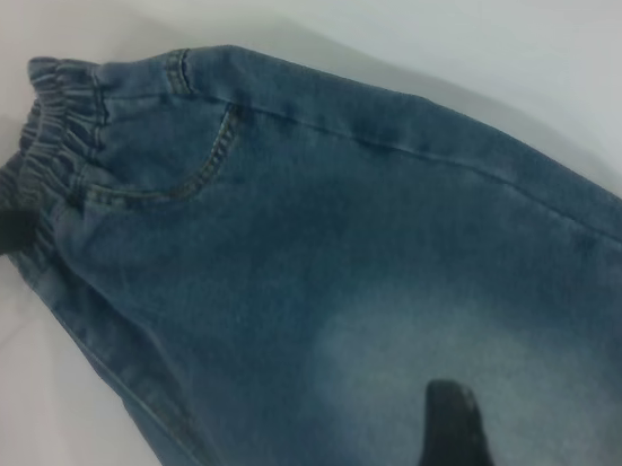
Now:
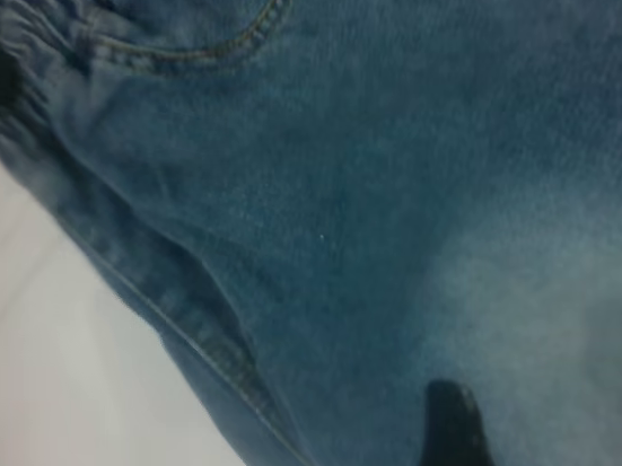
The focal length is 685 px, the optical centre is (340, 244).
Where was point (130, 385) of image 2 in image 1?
[88, 455]
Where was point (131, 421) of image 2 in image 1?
out of view
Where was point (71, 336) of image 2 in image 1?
[37, 418]
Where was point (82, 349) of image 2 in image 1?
[47, 428]
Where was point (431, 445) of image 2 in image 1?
on the gripper
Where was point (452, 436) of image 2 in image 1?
on the gripper
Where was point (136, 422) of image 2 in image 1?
out of view
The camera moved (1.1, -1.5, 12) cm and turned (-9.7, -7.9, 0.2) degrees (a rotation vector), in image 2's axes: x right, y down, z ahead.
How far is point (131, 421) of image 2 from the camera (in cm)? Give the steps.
In image 1: out of view, so can't triangulate
Depth by eye ~ 34.8 cm
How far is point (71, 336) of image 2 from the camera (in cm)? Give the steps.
In image 1: (37, 418)
Lens distortion: small
Corrected for the turn = (37, 418) rotated by (9.7, 7.9, -0.2) degrees = (151, 294)
Shift in x = 151 - 71 = 80 px
Pixels from centre = 151 - 340 = -189 px
Depth = (focal length * move right - pixels from centre * move ahead) / shift = (685 * 1.1 - (-189) * 12) / 80 = (753.5 - (-2268)) / 80 = 3021.5 / 80 = 37.8 cm
